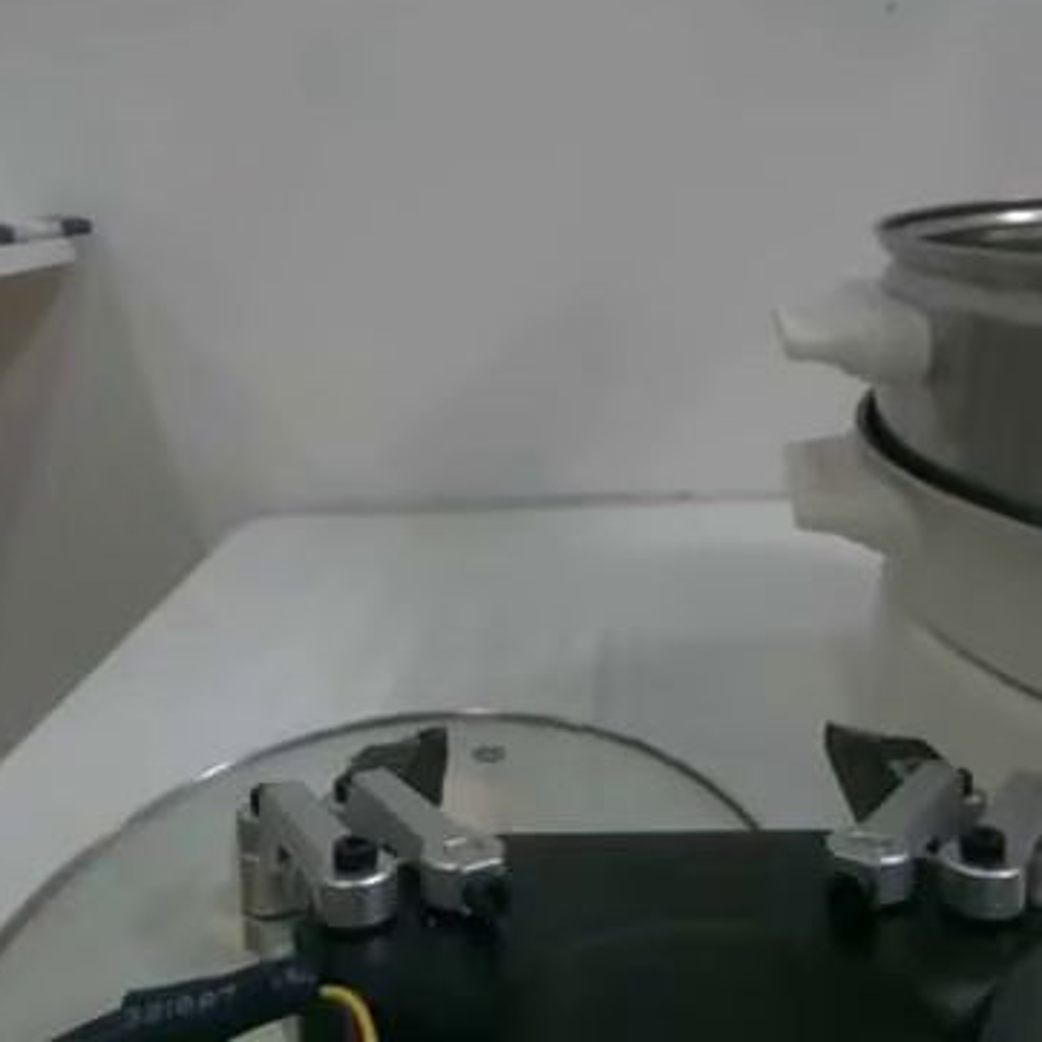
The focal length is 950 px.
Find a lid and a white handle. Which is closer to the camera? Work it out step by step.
Lid: pixel (130, 922), depth: about 34.2 cm
White handle: pixel (859, 329), depth: about 30.8 cm
Compare the depths: 30.8 < 34.2
Answer: white handle
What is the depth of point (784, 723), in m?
0.440
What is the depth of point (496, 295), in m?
0.669
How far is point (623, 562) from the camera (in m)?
0.611
